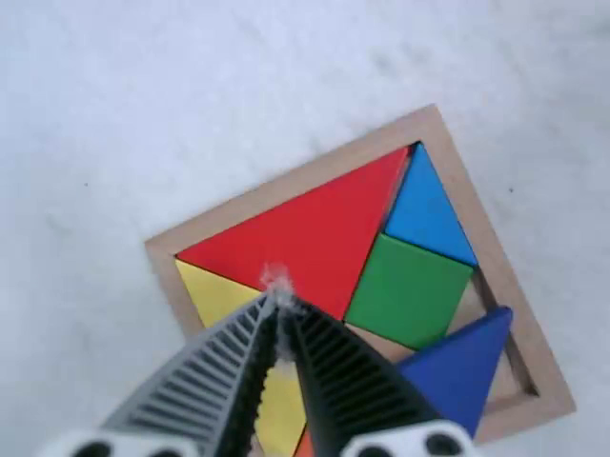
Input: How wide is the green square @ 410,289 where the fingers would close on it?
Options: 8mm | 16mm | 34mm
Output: 34mm
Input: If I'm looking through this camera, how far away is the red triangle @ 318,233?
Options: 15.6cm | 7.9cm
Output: 15.6cm
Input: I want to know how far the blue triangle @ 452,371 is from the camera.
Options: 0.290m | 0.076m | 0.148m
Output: 0.148m
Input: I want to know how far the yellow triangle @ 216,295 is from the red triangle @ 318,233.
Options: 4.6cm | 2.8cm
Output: 4.6cm
